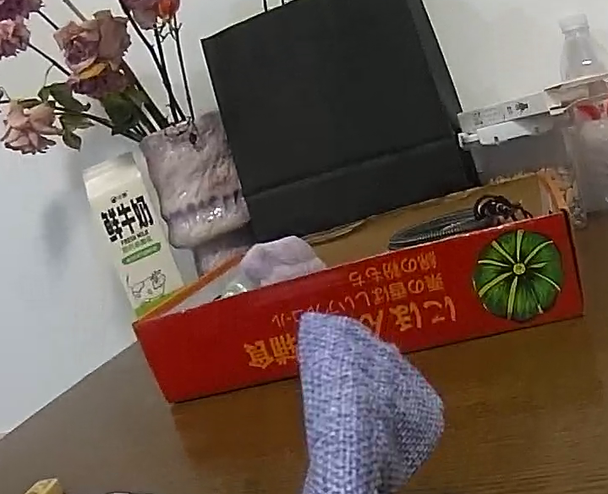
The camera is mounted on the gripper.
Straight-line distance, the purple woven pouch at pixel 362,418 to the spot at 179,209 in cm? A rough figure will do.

65

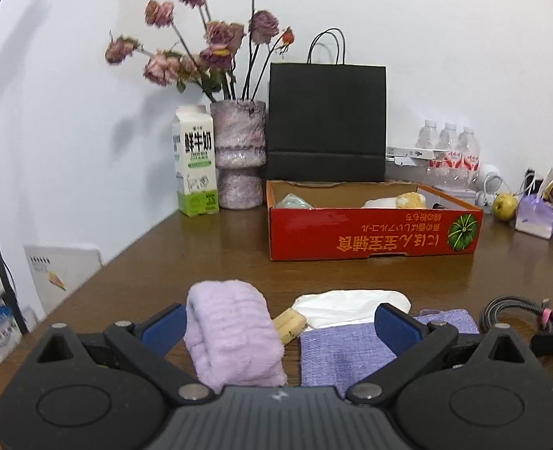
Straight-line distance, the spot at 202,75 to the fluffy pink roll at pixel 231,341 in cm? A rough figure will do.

57

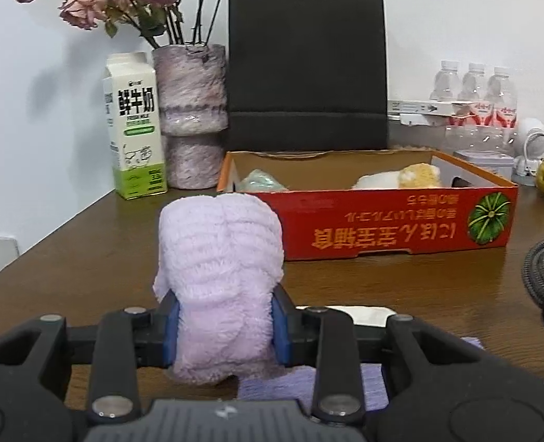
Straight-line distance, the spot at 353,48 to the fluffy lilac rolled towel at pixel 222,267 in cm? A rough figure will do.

52

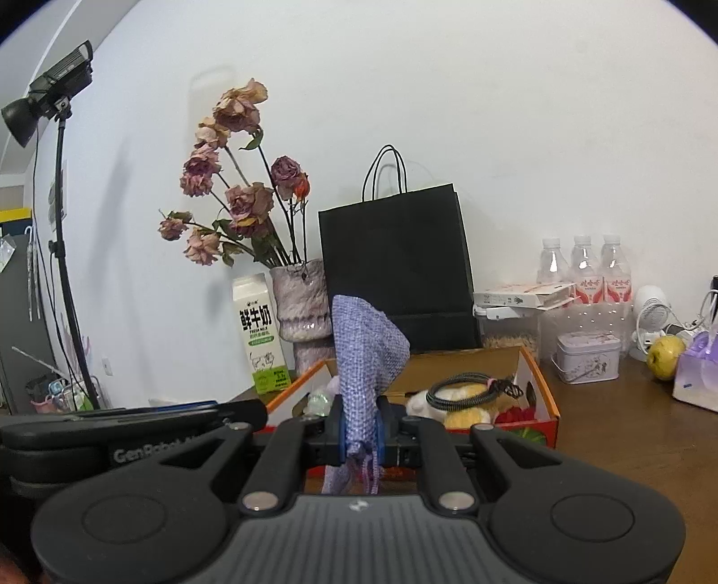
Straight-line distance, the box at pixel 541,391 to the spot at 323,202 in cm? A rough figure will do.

56

